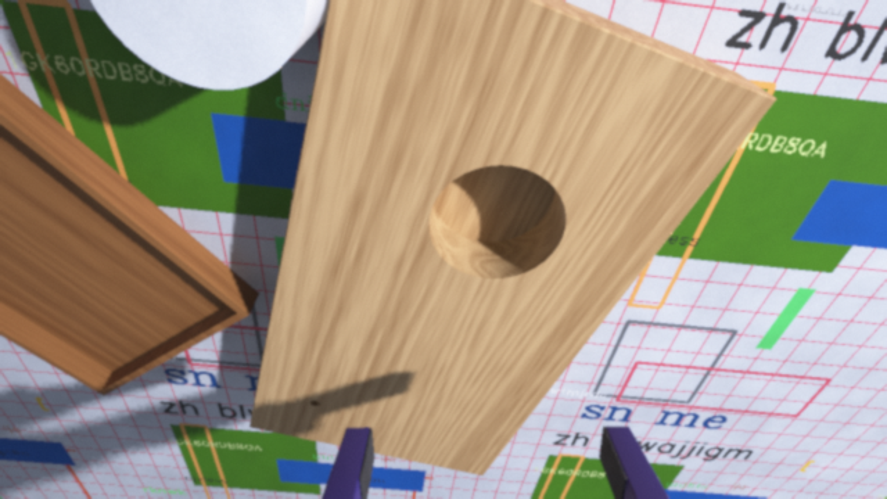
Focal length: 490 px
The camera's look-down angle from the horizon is 53 degrees.
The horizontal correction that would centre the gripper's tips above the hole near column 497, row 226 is 3.9 centimetres.
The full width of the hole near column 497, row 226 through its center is 4.5 centimetres.
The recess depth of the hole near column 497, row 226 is 2.3 centimetres.
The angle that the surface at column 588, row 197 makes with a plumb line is 90 degrees.
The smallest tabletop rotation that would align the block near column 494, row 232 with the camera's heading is 18 degrees.
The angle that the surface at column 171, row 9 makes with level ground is 0 degrees.
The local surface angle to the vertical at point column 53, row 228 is 90 degrees.
